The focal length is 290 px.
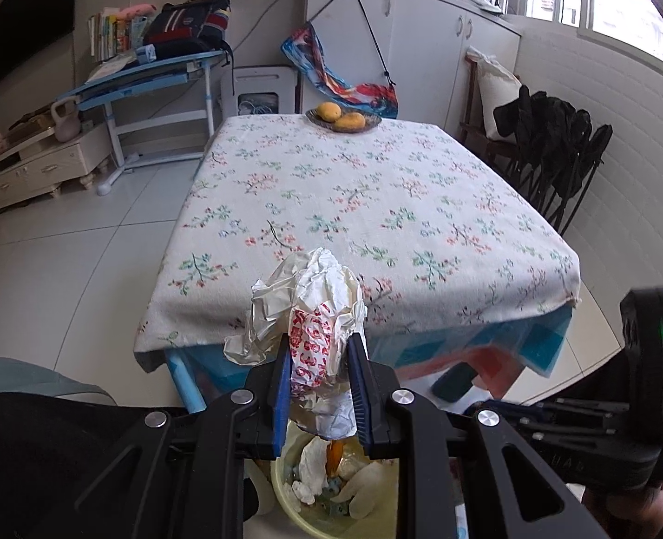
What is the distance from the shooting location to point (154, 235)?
35.25 inches

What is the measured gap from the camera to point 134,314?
2.168ft

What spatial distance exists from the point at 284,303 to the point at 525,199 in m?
1.519

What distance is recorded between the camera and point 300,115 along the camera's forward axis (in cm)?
55.0

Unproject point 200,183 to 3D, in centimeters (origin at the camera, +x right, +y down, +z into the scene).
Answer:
(-16.4, -10.8, 32.2)

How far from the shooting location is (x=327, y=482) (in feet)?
1.229

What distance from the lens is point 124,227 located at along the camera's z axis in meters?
0.913

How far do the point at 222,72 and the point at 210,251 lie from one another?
1271mm

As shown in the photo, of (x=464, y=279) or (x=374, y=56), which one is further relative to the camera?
(x=374, y=56)

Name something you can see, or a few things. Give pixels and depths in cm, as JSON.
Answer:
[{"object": "table", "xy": [366, 191], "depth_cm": 34.4}]

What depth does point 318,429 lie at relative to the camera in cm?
10.8

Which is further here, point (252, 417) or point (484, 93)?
point (484, 93)

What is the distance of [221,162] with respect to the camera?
14.44 inches

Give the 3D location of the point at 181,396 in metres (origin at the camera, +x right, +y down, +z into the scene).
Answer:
(-0.137, 0.117, 0.220)

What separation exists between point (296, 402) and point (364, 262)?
0.154 metres

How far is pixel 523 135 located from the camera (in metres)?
0.919

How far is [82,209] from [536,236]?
1.643 m

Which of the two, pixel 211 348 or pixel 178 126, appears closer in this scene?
pixel 211 348
